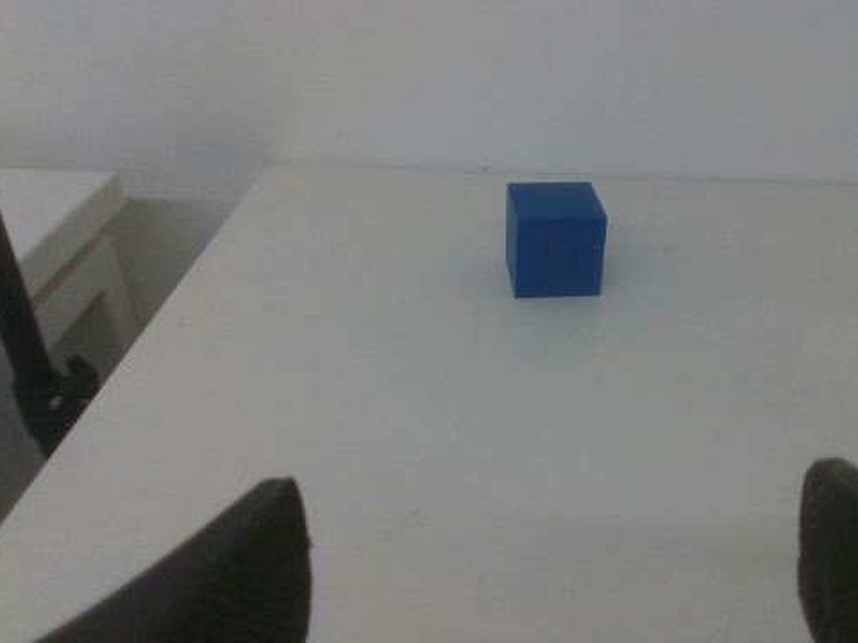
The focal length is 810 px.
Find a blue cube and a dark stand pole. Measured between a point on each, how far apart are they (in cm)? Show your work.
Blue cube: at (556, 240), depth ≈ 45.0 cm
Dark stand pole: at (6, 306), depth ≈ 43.4 cm
Offset across the image ≈ 29.7 cm
Depth offset = 45.0 - 43.4 = 1.6 cm
Straight-line distance = √(offset across the image² + depth offset²) = √(29.7² + 1.6²) = 29.7 cm
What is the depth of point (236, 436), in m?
0.366
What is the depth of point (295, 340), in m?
0.433
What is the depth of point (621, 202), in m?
0.597
